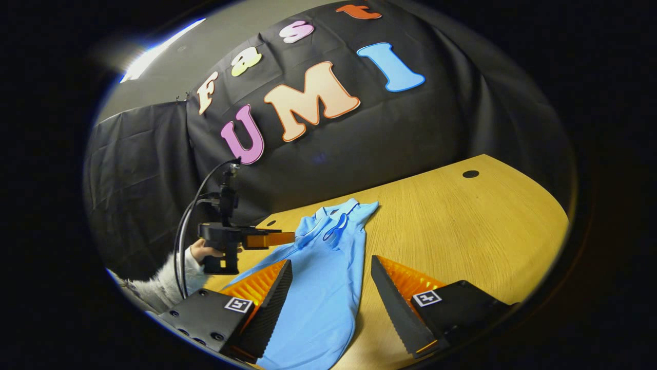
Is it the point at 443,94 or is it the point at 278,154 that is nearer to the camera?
the point at 443,94

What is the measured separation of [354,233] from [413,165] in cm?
39.5

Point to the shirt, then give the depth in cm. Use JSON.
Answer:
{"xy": [323, 277], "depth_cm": 27.1}

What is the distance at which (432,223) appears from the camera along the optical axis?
0.277m

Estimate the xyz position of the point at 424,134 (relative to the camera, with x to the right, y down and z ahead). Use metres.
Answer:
(0.354, -0.230, 0.499)

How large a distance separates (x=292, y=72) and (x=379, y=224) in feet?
2.500

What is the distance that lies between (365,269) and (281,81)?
0.830 meters

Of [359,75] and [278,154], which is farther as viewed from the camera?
[278,154]

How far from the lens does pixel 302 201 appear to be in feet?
2.590

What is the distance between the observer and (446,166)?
1.639 feet

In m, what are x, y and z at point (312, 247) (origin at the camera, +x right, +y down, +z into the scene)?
(-0.040, 0.168, 0.394)

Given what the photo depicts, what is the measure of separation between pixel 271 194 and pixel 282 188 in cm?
8.7

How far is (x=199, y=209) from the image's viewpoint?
82.4 cm

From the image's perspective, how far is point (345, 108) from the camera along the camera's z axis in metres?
0.558

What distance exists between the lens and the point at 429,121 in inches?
18.56

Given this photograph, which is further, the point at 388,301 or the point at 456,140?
the point at 456,140

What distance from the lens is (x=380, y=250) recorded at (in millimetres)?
283

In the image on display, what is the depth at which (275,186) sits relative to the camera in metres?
0.792
